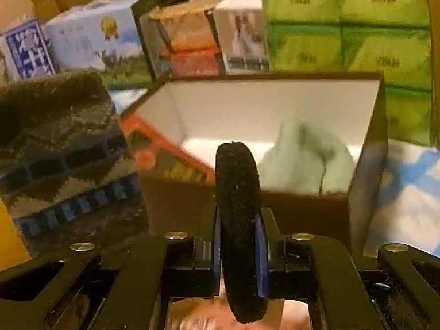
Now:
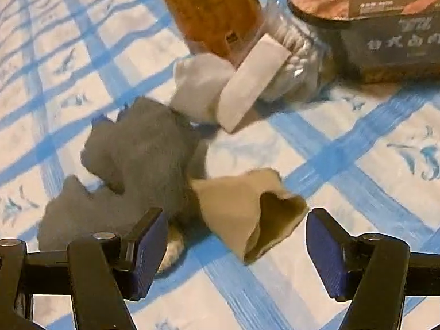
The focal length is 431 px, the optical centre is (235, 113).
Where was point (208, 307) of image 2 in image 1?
out of view
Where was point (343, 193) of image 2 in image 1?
out of view
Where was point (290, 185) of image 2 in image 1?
out of view
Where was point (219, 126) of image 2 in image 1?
out of view
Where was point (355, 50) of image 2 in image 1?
out of view
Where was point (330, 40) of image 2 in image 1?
out of view
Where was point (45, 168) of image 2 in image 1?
out of view
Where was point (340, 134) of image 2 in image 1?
out of view
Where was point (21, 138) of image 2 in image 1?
out of view
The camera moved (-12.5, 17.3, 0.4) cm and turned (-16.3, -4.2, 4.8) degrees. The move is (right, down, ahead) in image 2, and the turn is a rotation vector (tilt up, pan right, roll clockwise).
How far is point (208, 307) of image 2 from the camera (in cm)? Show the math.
Match in image 1: out of view, so can't triangulate
Depth: about 27.0 cm
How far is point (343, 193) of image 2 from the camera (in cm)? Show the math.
Match in image 1: out of view, so can't triangulate
Depth: about 30.2 cm
